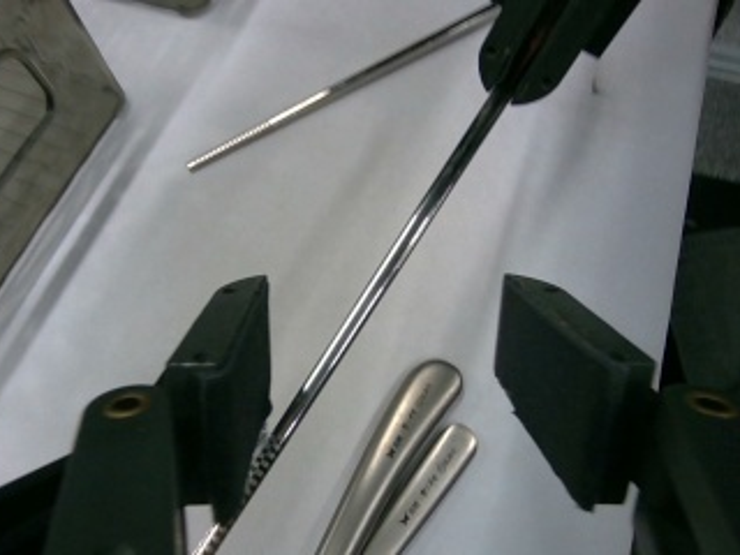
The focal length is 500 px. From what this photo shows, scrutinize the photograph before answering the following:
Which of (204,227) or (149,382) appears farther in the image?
(204,227)

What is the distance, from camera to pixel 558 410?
0.08m

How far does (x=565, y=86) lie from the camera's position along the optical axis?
0.23 m

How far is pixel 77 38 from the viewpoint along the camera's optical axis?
0.19m

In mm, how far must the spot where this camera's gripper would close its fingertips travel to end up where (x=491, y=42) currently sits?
78

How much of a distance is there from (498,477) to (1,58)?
0.719ft

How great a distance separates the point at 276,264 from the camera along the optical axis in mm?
200

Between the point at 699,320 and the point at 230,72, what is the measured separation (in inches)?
10.20

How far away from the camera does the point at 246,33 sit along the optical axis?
0.809 ft

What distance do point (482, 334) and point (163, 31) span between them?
214 mm

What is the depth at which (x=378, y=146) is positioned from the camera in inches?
8.72

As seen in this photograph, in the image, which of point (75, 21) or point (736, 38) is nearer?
point (75, 21)

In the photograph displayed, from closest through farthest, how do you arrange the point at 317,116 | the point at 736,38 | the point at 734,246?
1. the point at 317,116
2. the point at 734,246
3. the point at 736,38

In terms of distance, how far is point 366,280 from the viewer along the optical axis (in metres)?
0.20

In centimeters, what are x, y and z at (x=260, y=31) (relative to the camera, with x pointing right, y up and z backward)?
(-5.5, 12.3, -24.7)

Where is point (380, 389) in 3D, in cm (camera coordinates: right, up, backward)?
(0.4, -4.1, -18.2)

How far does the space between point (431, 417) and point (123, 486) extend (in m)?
0.14

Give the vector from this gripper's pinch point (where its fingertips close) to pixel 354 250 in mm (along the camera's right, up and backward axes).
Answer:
(-10, 18, -89)

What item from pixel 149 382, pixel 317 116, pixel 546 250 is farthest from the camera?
pixel 317 116

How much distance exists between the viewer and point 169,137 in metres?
0.22

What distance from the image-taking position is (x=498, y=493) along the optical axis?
17.0 cm

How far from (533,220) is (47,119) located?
7.74 inches

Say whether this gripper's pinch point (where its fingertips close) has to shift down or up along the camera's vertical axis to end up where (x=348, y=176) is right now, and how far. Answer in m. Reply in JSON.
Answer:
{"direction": "up", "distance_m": 0.051}

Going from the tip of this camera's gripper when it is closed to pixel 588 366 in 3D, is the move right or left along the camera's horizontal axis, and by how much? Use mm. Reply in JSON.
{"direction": "right", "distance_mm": 28}

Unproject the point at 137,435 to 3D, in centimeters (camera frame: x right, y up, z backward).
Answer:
(-2.8, -1.9, -5.9)

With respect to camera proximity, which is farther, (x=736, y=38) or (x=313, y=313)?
(x=736, y=38)

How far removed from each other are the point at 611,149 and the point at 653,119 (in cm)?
2.6
